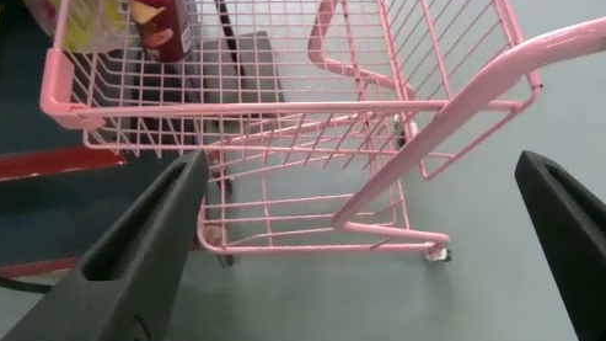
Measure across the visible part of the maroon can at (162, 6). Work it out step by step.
True span ≈ 6.3 cm
Opposite edges: (129, 11), (185, 3)
Apparent span = √((185 − 129)² + (11 − 3)²) = 57 px
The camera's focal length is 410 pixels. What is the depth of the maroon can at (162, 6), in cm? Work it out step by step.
Depth = focal length × true span / apparent span = 410 × 6.3 / 57 = 45.3 cm
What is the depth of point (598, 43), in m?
0.28
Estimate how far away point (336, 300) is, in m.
1.04
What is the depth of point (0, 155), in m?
0.59
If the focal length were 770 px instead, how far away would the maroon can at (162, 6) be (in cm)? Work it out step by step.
Depth = focal length × true span / apparent span = 770 × 6.3 / 57 = 85.1 cm
